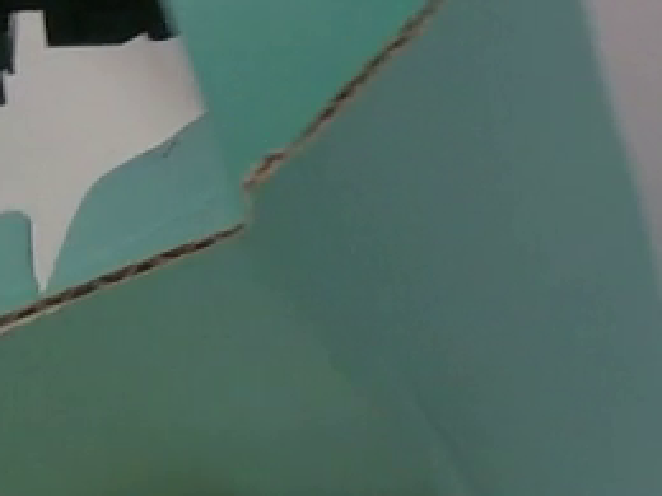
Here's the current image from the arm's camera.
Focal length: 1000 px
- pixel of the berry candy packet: Berry candy packet not visible.
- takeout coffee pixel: No takeout coffee visible.
- range the surface at (128,471) to the surface at (446,123): 0.042 meters.
